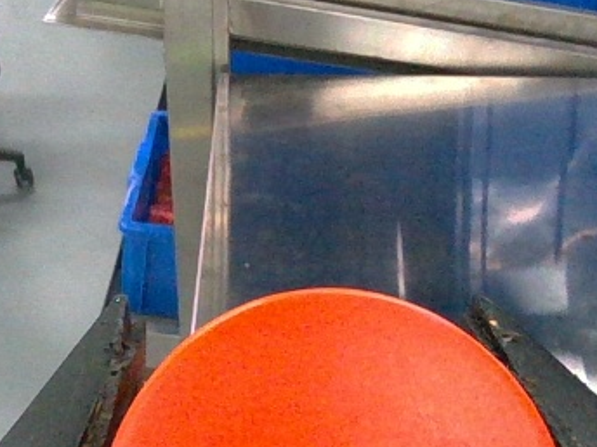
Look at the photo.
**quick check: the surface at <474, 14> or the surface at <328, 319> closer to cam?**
The surface at <328, 319>

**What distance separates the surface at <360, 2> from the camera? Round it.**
Roughly 73 centimetres

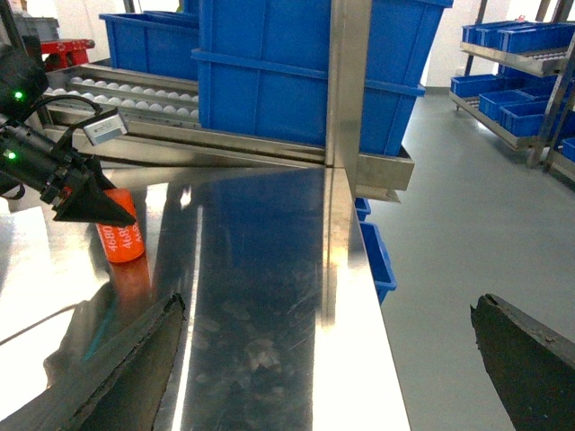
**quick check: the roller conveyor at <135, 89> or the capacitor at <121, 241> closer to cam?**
The capacitor

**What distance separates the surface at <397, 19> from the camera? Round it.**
Roughly 67 centimetres

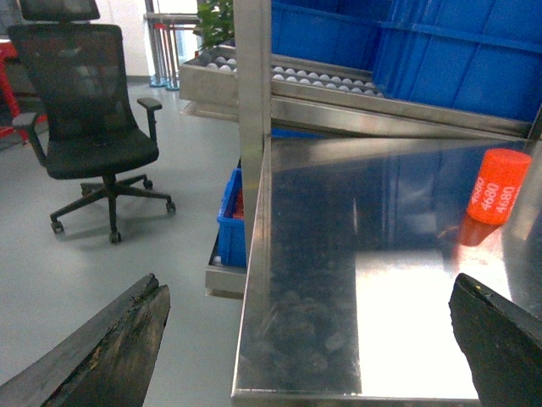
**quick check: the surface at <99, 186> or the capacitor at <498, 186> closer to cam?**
The capacitor at <498, 186>

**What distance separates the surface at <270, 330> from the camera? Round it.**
Roughly 28 centimetres

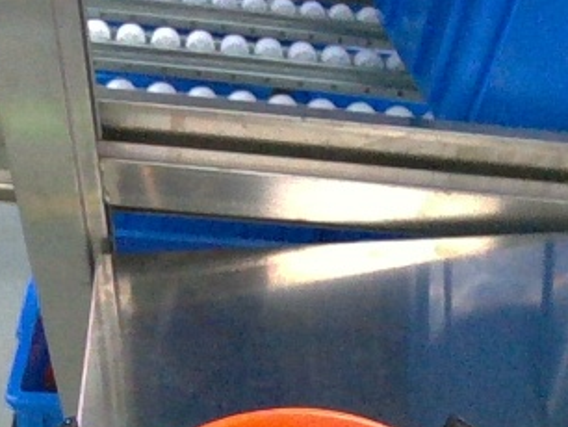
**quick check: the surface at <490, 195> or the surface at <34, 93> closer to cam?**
The surface at <34, 93>

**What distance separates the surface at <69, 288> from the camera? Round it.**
Roughly 60 centimetres

